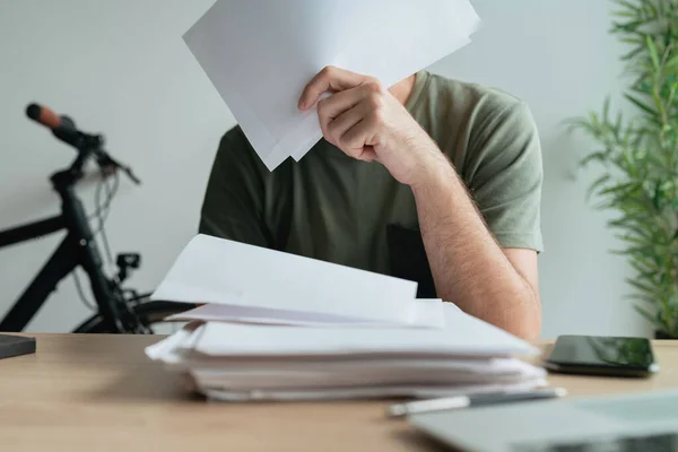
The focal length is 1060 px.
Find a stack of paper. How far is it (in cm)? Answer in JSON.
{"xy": [323, 333], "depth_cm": 83.5}
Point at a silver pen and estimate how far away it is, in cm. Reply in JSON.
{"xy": [474, 401], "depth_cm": 76.9}
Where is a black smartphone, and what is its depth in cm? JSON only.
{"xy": [602, 356], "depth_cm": 93.2}
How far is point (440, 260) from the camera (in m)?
1.36
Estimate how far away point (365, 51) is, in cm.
121.8
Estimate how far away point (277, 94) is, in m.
1.21
